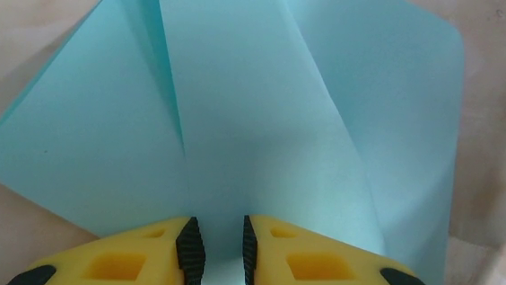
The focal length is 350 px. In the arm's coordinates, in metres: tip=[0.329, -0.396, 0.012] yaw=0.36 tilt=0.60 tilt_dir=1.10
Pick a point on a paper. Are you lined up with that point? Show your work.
Paper: pixel (240, 80)
Spot straight below the gripper: (216, 231)
Offset right in the image ≈ 0.005 m
Offset up in the image ≈ 0.040 m
Image right, in the arm's axes = (cos(yaw), sin(yaw)) = (cos(0.36), sin(0.36)) = (0.936, 0.352)
Image up, in the arm's axes = (-sin(yaw), cos(yaw)) = (-0.352, 0.936)
Move = offset right * image right + offset up * image up = 0.005 * (0.936, 0.352) + 0.040 * (-0.352, 0.936) = (-0.009, 0.039) m
Goal = tip + move = (0.329, -0.396) + (-0.009, 0.039) = (0.320, -0.357) m
Length of the move = sqrt((-0.009)^2 + 0.039^2) = 0.040 m
Lined up (within 0.02 m)? 0.040 >= 0.02, so no
